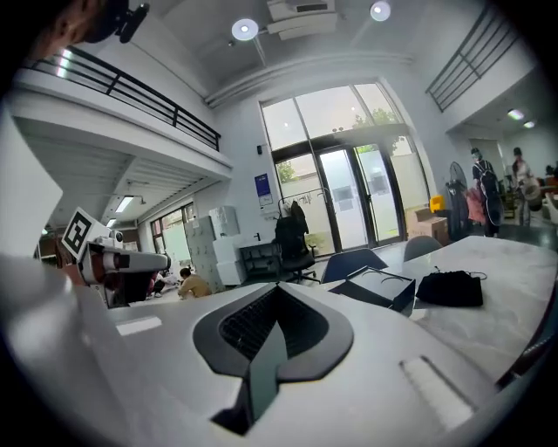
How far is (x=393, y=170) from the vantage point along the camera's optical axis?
218.0 cm

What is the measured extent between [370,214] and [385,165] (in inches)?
44.26

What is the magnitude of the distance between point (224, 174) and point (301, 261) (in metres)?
2.398

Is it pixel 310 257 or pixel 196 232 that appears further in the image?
pixel 196 232

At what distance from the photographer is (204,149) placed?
2108mm

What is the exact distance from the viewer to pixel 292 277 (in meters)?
2.254

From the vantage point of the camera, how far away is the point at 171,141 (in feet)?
4.896

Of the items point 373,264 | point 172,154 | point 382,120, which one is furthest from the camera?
point 382,120

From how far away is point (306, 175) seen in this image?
2744 millimetres

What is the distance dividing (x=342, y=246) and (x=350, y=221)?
22.25 inches

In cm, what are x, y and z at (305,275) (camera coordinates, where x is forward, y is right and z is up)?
(205.1, 41.3, -92.4)

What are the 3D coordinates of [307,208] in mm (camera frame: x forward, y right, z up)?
(2716, 562, 237)

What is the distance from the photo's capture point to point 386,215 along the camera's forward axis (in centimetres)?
232.9

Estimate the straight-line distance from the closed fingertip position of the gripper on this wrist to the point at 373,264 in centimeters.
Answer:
82.3

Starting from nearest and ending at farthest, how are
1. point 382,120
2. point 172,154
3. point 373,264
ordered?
point 373,264
point 172,154
point 382,120

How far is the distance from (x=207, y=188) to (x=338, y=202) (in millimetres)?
3195

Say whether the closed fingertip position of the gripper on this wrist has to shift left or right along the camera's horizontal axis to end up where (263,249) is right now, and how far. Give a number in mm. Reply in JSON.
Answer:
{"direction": "left", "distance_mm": 335}

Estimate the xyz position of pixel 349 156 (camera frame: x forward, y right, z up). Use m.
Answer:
(2.475, 1.470, 1.346)

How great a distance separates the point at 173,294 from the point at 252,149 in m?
3.950

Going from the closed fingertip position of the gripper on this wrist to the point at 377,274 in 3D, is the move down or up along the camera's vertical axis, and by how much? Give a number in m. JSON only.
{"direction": "down", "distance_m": 0.173}

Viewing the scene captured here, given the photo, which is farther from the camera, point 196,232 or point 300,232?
point 196,232

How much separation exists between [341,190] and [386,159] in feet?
4.167

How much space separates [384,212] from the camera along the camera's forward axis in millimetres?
2345

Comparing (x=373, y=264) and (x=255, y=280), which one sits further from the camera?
(x=255, y=280)

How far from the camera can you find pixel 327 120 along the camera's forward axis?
2527 millimetres

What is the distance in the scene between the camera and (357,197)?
2.494 meters

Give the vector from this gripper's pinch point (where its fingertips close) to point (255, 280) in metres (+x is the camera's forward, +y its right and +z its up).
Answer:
(2.404, -0.496, -1.194)
